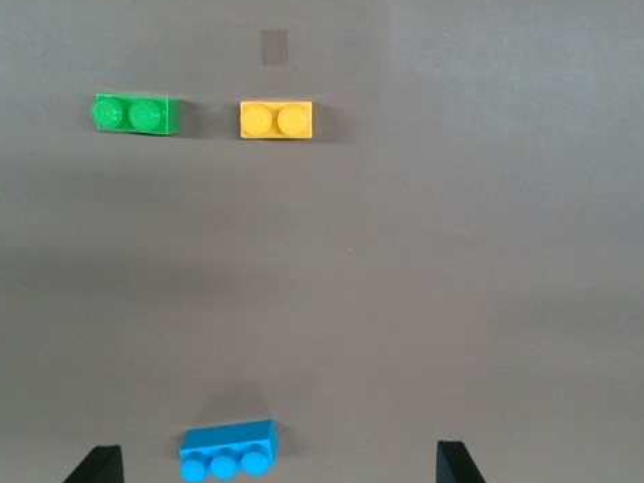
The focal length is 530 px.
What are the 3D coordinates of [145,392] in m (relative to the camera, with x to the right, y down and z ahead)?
(-0.189, 0.161, 0.559)

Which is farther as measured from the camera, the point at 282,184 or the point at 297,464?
the point at 297,464

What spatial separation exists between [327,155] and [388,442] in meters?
0.317

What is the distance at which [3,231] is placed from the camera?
1.701 feet

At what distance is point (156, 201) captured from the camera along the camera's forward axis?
1.686 feet

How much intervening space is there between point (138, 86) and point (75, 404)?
1.117ft

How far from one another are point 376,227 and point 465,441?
25.9 centimetres

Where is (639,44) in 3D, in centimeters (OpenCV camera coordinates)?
(28.8, -17.9, 48.4)

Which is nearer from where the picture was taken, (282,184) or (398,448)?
(282,184)

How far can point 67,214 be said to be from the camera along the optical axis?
515 mm

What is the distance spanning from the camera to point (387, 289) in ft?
1.756

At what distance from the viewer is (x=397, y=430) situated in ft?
1.876

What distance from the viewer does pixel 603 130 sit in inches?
19.72

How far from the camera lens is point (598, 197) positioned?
0.515 metres

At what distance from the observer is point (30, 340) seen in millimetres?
544

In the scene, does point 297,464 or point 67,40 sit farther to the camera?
point 297,464

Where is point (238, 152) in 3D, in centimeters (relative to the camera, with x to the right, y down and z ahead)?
(-7.9, -8.4, 50.4)

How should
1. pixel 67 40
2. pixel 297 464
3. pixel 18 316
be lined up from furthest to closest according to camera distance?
pixel 297 464 → pixel 18 316 → pixel 67 40

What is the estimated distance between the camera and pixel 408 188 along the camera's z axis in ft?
1.681

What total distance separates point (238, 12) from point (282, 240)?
0.212 metres

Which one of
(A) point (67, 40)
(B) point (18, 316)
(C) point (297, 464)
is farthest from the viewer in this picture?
(C) point (297, 464)

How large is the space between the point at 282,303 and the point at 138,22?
0.966 ft

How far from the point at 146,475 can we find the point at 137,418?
0.239ft
